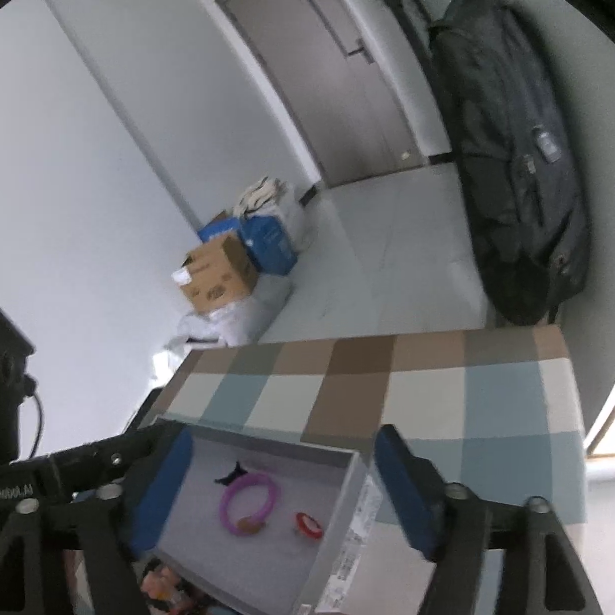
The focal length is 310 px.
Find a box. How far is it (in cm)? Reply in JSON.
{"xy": [216, 274], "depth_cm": 113.0}
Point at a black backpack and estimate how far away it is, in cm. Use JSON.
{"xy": [528, 220], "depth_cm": 24.5}
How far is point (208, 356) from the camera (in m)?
0.405
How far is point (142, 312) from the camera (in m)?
1.118
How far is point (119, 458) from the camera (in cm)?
11.4
